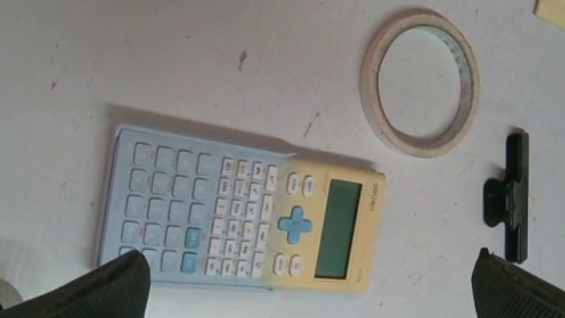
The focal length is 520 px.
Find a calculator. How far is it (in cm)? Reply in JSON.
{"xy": [218, 214], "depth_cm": 27.8}
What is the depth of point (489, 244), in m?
0.397
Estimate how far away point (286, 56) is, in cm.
30.2
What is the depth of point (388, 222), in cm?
35.0
